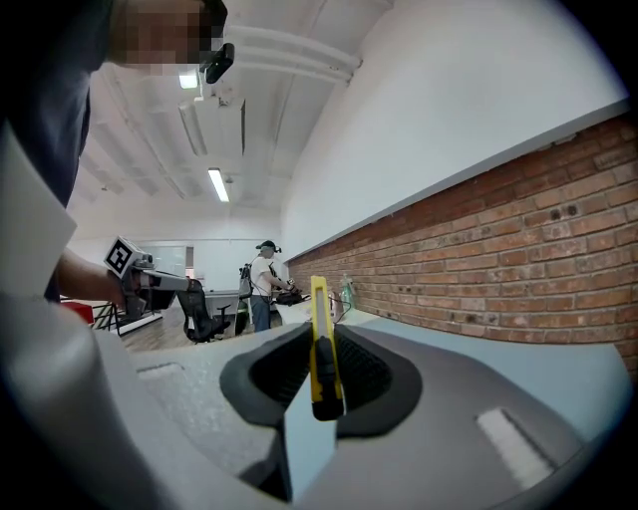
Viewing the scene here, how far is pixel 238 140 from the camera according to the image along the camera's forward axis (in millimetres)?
1532

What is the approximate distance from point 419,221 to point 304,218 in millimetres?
1638

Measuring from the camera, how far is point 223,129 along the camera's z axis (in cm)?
131.6

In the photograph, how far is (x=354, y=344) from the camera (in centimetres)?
8.4

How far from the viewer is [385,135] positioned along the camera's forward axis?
669 mm

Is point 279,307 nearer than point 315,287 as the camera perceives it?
No

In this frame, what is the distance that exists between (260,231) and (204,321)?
9.918 ft

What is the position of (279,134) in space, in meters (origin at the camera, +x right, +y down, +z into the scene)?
(-0.619, -1.794, 1.854)

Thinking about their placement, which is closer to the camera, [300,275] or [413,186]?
[413,186]

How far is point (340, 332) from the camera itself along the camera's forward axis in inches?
3.83

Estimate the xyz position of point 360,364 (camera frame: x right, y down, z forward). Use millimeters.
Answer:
(23, 63, 77)

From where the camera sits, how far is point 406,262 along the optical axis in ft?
2.570

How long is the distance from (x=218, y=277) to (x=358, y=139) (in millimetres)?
4292

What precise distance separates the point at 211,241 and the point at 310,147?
3.590 metres

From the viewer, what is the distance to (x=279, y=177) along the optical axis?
2970 mm

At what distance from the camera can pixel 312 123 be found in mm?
1686

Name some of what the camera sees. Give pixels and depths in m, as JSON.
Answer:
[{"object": "knife", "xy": [320, 334], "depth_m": 0.104}]

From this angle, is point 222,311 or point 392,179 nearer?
point 392,179
